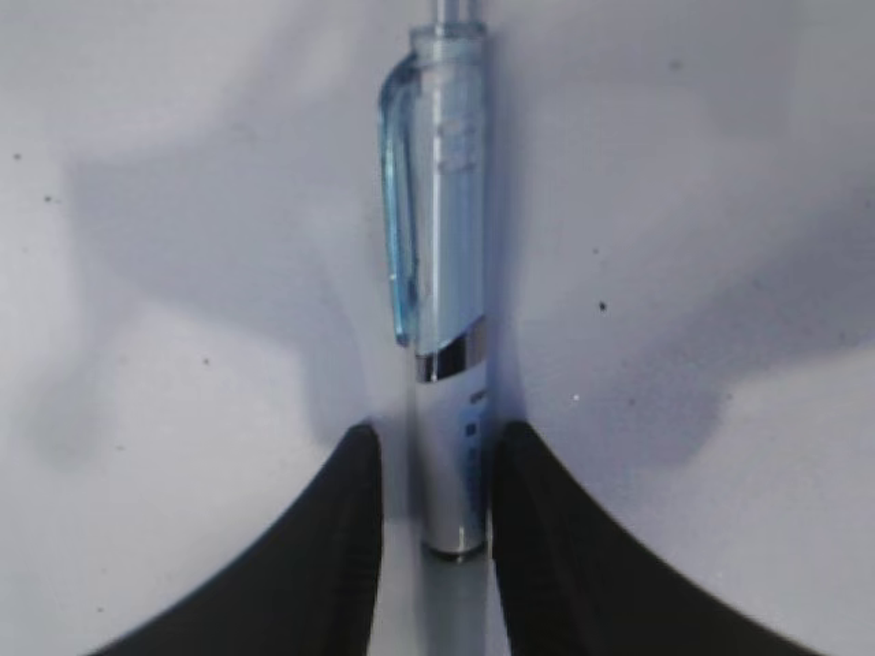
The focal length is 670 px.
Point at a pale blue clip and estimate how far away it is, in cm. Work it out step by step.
Location: (398, 205)
Edges: (396, 342), (398, 64)
Span in pixels = √((398 - 396)² + (342 - 64)²) = 278 px
Physical span ≈ 4.2 cm
Distance from the camera = focal length × physical span / span in pixels = 670 × 4.2 / 278 = 10.1 cm
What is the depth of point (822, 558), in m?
0.122
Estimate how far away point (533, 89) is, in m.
0.100
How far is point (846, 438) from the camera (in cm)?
11.4
